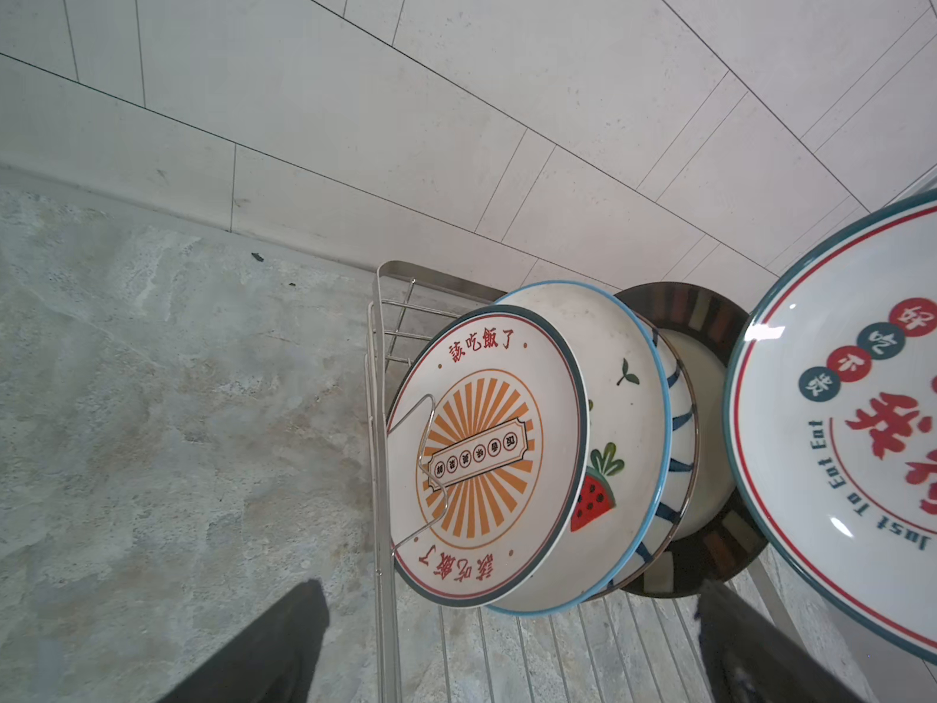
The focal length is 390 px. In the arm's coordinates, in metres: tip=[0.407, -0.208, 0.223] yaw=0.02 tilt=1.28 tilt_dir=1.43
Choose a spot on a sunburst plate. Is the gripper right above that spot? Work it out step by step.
Sunburst plate: at (484, 453)
Going straight down, the gripper lands: below the image
Offset right in the image ≈ 0.044 m
Offset up in the image ≈ 0.119 m
Image right, in the arm's axes = (cos(yaw), sin(yaw)) = (cos(0.02), sin(0.02)) = (1.000, 0.020)
Image up, in the arm's axes = (-sin(yaw), cos(yaw)) = (-0.020, 1.000)
Move = offset right × image right + offset up × image up = 0.044 × (1.000, 0.020) + 0.119 × (-0.020, 1.000) = (0.042, 0.120) m
New position = tip + move = (0.407, -0.208) + (0.042, 0.120) = (0.449, -0.088) m
Length of the move = √(0.042² + 0.120²) = 0.127 m
Lined up (within 0.02 m)? 0.127 ≥ 0.02, so no
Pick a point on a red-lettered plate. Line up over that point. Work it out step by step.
Red-lettered plate: at (919, 428)
Going straight down, the gripper lands: below the image
Offset right in the image ≈ 0.198 m
Offset up in the image ≈ 0.087 m
Image right, in the arm's axes = (cos(yaw), sin(yaw)) = (cos(0.02), sin(0.02)) = (1.000, 0.020)
Image up, in the arm's axes = (-sin(yaw), cos(yaw)) = (-0.020, 1.000)
Move = offset right × image right + offset up × image up = 0.198 × (1.000, 0.020) + 0.087 × (-0.020, 1.000) = (0.196, 0.091) m
New position = tip + move = (0.407, -0.208) + (0.196, 0.091) = (0.603, -0.117) m
Length of the move = √(0.196² + 0.091²) = 0.216 m
Lined up before moving (within 0.02 m)? 0.216 ≥ 0.02, so no
